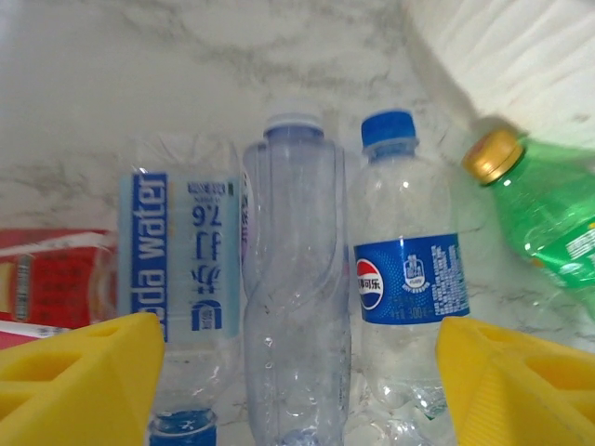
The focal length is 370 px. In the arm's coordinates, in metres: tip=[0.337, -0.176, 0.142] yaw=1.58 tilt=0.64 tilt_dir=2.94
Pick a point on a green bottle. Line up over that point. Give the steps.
Green bottle: pixel (544, 218)
Going straight down, the gripper lands at: (273, 299)
Gap right in the image ≈ 0.146 m
Gap up in the image ≈ 0.044 m
Image right, in the arm's axes = (cos(yaw), sin(yaw)) = (cos(1.58), sin(1.58)) = (-0.009, 1.000)
Image up, in the arm's axes = (-sin(yaw), cos(yaw)) = (-1.000, -0.009)
Move = gap right × image right + gap up × image up = 0.146 × (-0.009, 1.000) + 0.044 × (-1.000, -0.009) = (-0.045, 0.146) m
New position = tip + move = (0.337, -0.176) + (-0.045, 0.146) = (0.292, -0.030) m
Length of the move = √((-0.045)² + 0.146²) = 0.153 m
Lined up already (within 0.02 m)? 0.153 ≥ 0.02, so no
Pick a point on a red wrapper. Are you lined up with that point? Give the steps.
Red wrapper: pixel (47, 279)
Going straight down, the gripper lands at: (273, 299)
Gap right in the image ≈ -0.097 m
Gap up in the image ≈ 0.010 m
Image right, in the arm's axes = (cos(yaw), sin(yaw)) = (cos(1.58), sin(1.58)) = (-0.009, 1.000)
Image up, in the arm's axes = (-sin(yaw), cos(yaw)) = (-1.000, -0.009)
Move = gap right × image right + gap up × image up = -0.097 × (-0.009, 1.000) + 0.010 × (-1.000, -0.009) = (-0.009, -0.097) m
New position = tip + move = (0.337, -0.176) + (-0.009, -0.097) = (0.328, -0.273) m
Length of the move = √((-0.009)² + (-0.097)²) = 0.097 m
Lined up (within 0.02 m)? 0.097 ≥ 0.02, so no
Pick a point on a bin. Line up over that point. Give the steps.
Bin: pixel (521, 56)
Going straight down, the gripper lands at: (273, 299)
Gap right in the image ≈ 0.110 m
Gap up in the image ≈ 0.115 m
Image right, in the arm's axes = (cos(yaw), sin(yaw)) = (cos(1.58), sin(1.58)) = (-0.009, 1.000)
Image up, in the arm's axes = (-sin(yaw), cos(yaw)) = (-1.000, -0.009)
Move = gap right × image right + gap up × image up = 0.110 × (-0.009, 1.000) + 0.115 × (-1.000, -0.009) = (-0.116, 0.109) m
New position = tip + move = (0.337, -0.176) + (-0.116, 0.109) = (0.221, -0.067) m
Length of the move = √((-0.116)² + 0.109²) = 0.159 m
Lined up already (within 0.02 m)? 0.159 ≥ 0.02, so no
